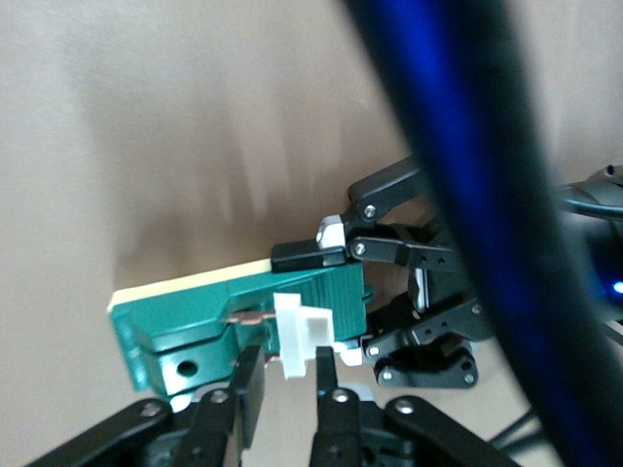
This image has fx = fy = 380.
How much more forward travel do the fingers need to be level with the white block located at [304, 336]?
0.3 in
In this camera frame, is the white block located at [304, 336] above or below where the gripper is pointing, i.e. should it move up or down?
up
